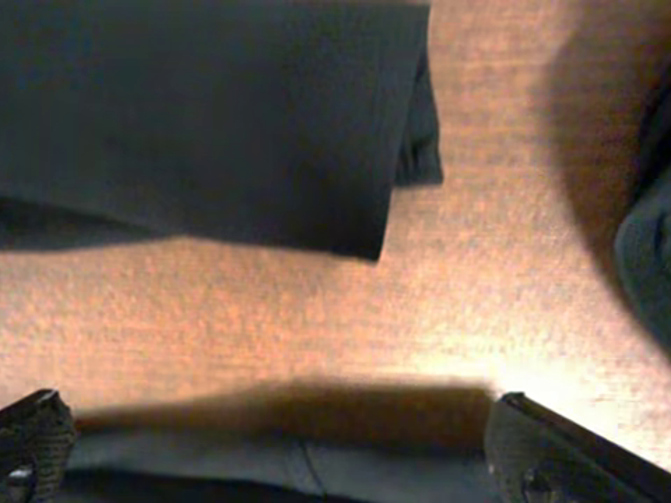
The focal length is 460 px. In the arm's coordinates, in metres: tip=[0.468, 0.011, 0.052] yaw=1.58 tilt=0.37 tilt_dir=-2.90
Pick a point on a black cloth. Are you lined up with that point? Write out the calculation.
Black cloth: at (56, 123)
Where the gripper would land: (294, 342)
Error right in the picture ≈ -0.078 m
Error up in the picture ≈ 0.072 m
Picture right, in the arm's axes = (cos(yaw), sin(yaw)) = (cos(1.58), sin(1.58)) = (-0.009, 1.000)
Picture up, in the arm's axes = (-sin(yaw), cos(yaw)) = (-1.000, -0.009)
Move = error right · picture right + error up · picture up = -0.078 · (-0.009, 1.000) + 0.072 · (-1.000, -0.009) = (-0.071, -0.079) m
New position = tip + move = (0.468, 0.011) + (-0.071, -0.079) = (0.397, -0.068) m
Distance to move = √((-0.071)² + (-0.079)²) = 0.106 m
Lined up (within 0.02 m)? 0.106 ≥ 0.02, so no
